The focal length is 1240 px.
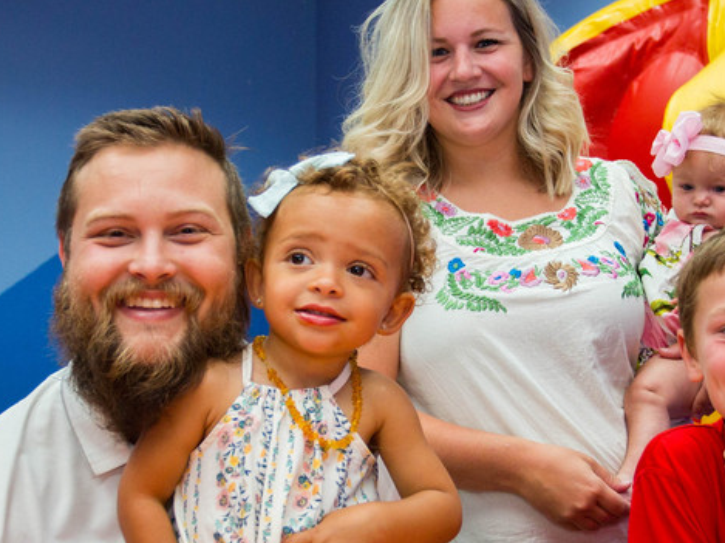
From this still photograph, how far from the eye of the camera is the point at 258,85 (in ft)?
25.4

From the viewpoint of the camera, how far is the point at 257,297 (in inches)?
67.2

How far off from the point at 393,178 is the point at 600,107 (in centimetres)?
197

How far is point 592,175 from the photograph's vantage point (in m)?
2.19

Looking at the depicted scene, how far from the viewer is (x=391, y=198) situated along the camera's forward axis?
171 cm

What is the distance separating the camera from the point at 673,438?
1.54 metres

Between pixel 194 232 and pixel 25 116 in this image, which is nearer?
pixel 194 232

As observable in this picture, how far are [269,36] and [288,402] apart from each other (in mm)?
6364

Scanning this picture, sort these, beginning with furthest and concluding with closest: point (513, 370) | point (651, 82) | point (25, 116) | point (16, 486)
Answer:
point (25, 116) > point (651, 82) > point (513, 370) > point (16, 486)

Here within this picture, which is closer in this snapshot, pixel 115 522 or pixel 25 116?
pixel 115 522

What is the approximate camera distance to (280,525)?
1.48 m

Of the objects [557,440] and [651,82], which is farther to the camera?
[651,82]

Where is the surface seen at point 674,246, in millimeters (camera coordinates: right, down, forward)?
(622, -49, 2477)

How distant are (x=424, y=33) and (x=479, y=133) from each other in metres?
0.20

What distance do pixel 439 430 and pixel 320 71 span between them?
6.04 meters

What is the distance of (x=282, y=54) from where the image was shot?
7795 mm

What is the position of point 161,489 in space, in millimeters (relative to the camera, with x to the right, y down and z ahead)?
(-242, 263, 1491)

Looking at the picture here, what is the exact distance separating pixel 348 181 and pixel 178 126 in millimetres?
239

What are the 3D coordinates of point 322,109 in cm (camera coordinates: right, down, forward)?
(-25, -101, 779)

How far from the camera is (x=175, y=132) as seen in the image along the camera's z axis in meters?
1.58

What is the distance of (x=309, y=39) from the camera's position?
309 inches

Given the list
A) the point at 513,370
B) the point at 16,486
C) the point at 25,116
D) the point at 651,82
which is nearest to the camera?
the point at 16,486

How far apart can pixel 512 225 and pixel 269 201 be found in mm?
552
